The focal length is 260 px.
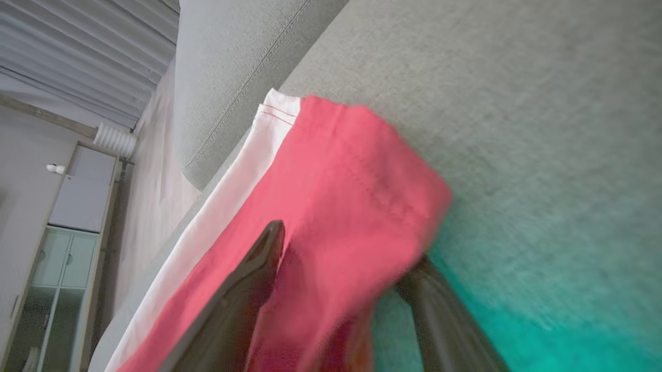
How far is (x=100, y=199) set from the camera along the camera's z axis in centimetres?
209.0

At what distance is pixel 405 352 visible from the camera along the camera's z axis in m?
0.08

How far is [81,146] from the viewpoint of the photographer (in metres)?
2.26

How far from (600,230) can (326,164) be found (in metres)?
0.09

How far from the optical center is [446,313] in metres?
0.07

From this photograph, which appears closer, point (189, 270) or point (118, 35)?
point (189, 270)

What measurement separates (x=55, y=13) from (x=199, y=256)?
3879 mm

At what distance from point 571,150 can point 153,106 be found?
3.61m

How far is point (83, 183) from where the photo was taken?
2062mm

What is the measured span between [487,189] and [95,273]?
2444mm

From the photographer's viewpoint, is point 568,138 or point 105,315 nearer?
point 568,138

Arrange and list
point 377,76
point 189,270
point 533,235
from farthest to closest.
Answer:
point 189,270
point 377,76
point 533,235

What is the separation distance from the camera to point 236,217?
0.15 m

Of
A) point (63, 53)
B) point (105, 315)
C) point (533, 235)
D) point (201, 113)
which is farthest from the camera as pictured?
point (63, 53)

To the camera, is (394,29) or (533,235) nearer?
(533,235)

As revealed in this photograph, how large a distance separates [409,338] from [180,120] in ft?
1.70

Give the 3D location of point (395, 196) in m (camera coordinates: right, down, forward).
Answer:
(0.022, -0.003, 0.087)

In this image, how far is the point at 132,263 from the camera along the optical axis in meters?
1.68

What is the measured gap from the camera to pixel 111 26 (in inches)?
99.38

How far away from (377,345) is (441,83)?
10.0 centimetres

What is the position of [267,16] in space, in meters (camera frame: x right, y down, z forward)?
(-0.085, -0.256, 0.336)

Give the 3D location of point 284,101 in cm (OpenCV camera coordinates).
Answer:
(-2.8, -6.4, 15.3)

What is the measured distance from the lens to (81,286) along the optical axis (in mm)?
1650
